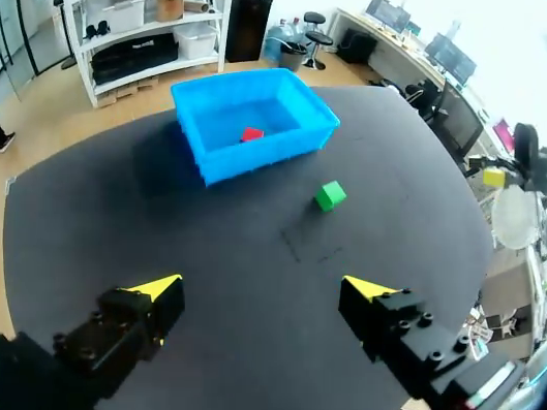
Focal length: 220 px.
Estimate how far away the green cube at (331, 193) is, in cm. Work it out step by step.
Physical size ≈ 4.5 cm
Edges: (317, 205), (341, 186)
Apparent size = √((341 - 317)² + (205 - 186)²) = 31 px
Depth = focal length × physical size / apparent size = 220 × 4.5 / 31 = 31.9 cm
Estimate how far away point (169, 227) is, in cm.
26.4
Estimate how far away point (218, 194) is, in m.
0.299
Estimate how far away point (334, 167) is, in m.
0.362
